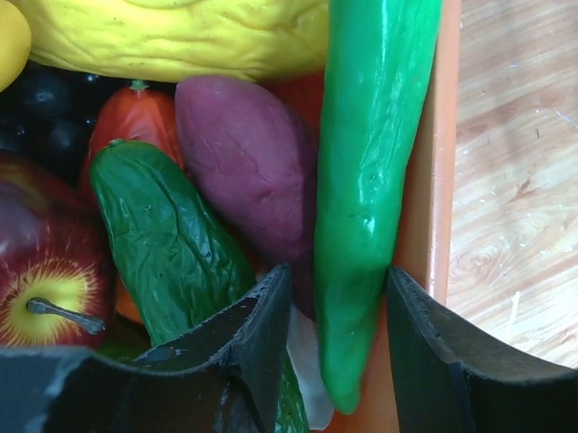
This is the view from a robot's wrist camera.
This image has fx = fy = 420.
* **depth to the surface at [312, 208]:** 13.5 cm.
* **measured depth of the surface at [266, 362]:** 9.5 cm.
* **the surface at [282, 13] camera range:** 13.6 cm.
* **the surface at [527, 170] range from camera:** 30.6 cm.
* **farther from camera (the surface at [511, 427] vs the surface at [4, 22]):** The surface at [4, 22].
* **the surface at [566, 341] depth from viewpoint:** 33.3 cm.
